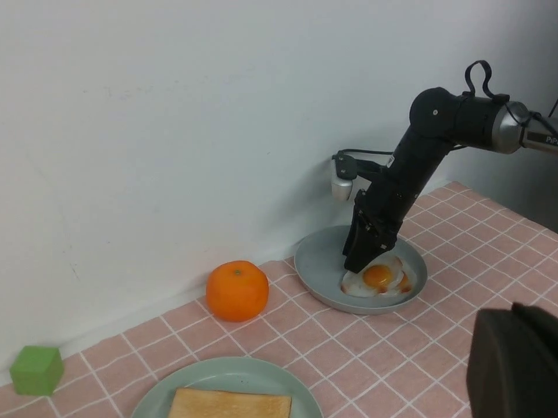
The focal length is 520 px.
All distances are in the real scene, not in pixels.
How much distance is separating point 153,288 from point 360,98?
365 mm

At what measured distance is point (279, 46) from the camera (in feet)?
1.906

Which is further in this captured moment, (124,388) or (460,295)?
(460,295)

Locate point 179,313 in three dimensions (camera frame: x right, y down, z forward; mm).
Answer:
(-124, 131, 667)

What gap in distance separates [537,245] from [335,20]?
48.9 cm

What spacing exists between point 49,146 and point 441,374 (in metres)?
0.481

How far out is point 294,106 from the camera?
639 millimetres

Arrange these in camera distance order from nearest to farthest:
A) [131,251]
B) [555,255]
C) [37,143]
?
[37,143]
[131,251]
[555,255]

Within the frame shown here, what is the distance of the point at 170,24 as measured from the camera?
492 millimetres

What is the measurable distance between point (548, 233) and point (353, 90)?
43.2 centimetres

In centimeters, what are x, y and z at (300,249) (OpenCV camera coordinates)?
(3.1, 5.9, 75.2)

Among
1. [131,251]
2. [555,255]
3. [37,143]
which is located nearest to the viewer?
[37,143]

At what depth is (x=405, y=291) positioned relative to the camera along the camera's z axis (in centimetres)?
69.3

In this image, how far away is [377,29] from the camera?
66.2 centimetres

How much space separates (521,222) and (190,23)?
2.133 feet

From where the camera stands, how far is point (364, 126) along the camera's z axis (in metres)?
0.738

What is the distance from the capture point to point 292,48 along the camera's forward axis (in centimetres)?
59.3

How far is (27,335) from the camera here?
0.568m

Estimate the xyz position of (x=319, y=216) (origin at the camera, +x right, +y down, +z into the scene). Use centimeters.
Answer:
(6.0, 1.2, 77.1)

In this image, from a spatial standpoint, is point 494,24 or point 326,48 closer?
point 326,48

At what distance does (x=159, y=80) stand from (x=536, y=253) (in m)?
0.620

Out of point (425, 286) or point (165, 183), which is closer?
point (165, 183)

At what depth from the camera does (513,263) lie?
0.778m
